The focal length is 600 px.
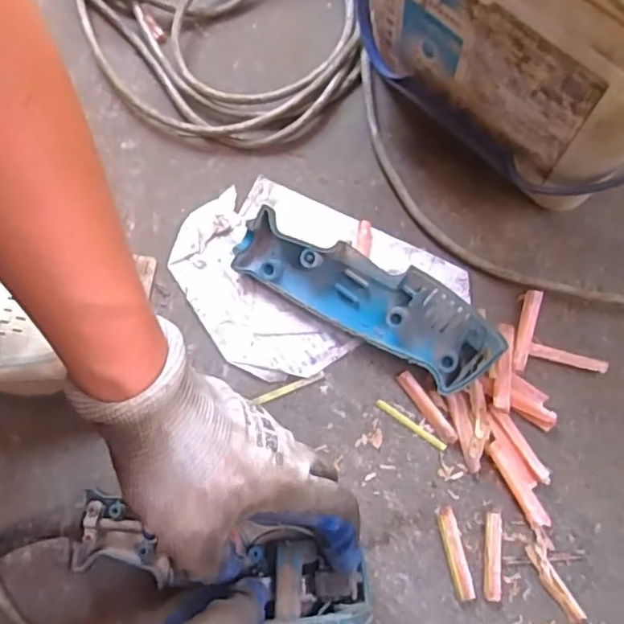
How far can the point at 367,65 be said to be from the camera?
0.444m

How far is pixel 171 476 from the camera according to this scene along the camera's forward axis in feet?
0.871

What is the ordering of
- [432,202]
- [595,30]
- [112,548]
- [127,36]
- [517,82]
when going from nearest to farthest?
[595,30]
[517,82]
[112,548]
[432,202]
[127,36]

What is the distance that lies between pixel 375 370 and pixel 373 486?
0.075 meters

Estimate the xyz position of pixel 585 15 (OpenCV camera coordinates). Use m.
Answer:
(0.116, -0.125, 0.254)

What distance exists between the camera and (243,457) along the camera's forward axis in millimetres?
280

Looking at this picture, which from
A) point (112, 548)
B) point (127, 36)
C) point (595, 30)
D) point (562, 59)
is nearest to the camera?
point (595, 30)

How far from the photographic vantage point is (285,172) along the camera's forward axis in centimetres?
44.1

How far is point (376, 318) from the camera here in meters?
0.397

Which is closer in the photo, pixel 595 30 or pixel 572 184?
pixel 595 30

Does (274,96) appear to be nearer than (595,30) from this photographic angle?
No

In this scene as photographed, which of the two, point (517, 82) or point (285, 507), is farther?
point (517, 82)

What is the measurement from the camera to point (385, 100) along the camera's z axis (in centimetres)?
44.5

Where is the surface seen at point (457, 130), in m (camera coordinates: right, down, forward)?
(0.102, -0.127, 0.419)

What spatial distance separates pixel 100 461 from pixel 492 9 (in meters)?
0.357

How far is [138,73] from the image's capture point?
0.472m

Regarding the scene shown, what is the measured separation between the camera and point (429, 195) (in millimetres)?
430

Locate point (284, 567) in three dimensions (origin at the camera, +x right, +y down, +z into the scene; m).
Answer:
(-0.015, 0.139, 0.327)

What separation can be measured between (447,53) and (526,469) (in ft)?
0.856

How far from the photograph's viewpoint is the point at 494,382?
384 mm

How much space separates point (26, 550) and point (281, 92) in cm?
35.9

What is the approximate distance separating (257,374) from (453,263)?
153 millimetres

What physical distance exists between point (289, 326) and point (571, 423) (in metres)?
0.195
